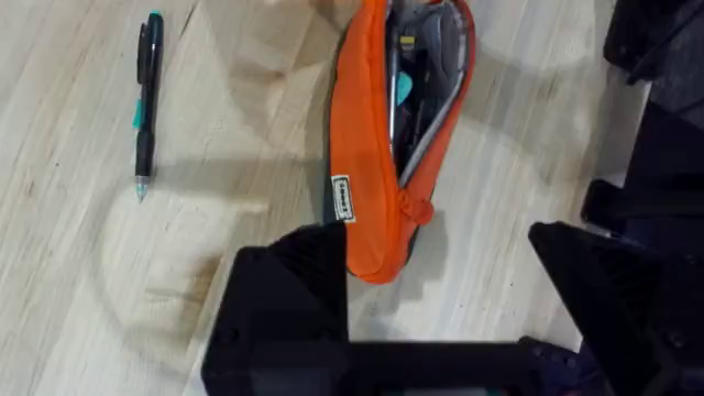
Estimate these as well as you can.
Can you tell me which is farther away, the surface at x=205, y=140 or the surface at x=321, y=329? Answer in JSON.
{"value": "surface at x=205, y=140"}
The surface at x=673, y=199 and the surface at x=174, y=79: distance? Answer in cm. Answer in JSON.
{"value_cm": 42.7}
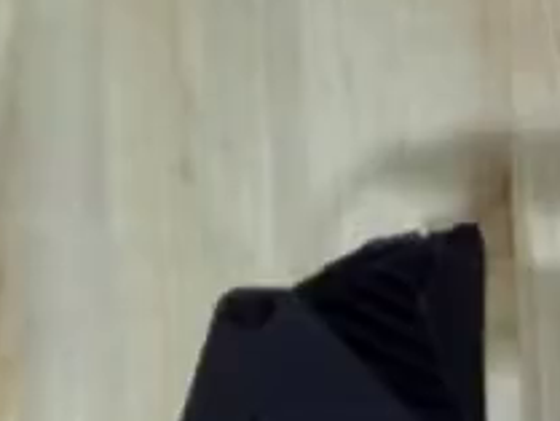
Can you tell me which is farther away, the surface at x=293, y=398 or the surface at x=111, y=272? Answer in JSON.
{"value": "surface at x=111, y=272"}
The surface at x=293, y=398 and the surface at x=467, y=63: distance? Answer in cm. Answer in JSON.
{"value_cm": 30.8}
